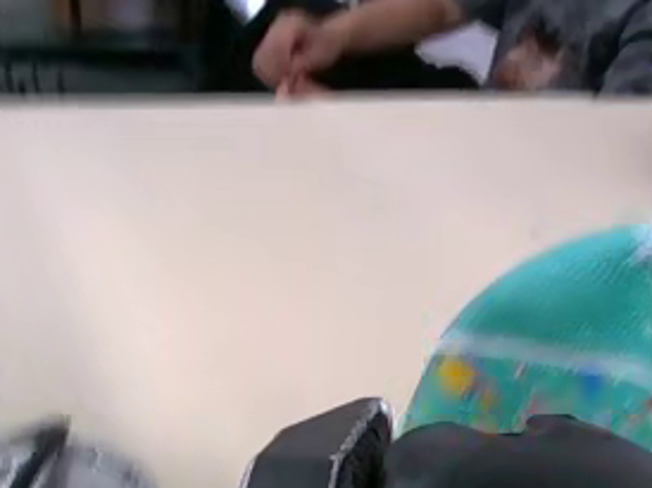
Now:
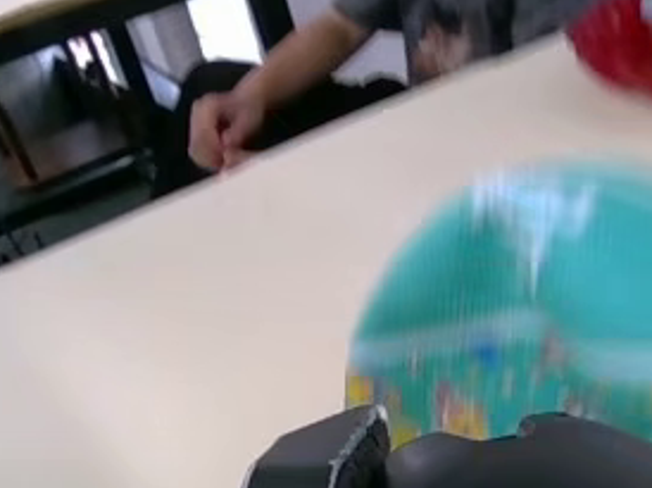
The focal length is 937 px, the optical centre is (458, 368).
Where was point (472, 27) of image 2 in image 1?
[568, 55]
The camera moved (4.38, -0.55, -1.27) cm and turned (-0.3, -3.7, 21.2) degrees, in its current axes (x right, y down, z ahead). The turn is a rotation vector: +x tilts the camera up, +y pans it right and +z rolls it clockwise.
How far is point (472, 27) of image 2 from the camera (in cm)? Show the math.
Same point in image 1: (568, 55)
Lens distortion: small
With the camera's turn undone = (568, 55) rotated by (0.3, 3.7, -21.2) degrees = (506, 18)
Shift in x = 506 − 472 = 34 px
Pixels from centre = 506 − 458 = 48 px
Depth = (focal length × move right − pixels from centre × move ahead) ÷ shift = (937 × 4.38 − 48 × (-1.27)) ÷ 34 = (4104.06 − (-60.96)) ÷ 34 = 4165.02 ÷ 34 = 122.5 cm
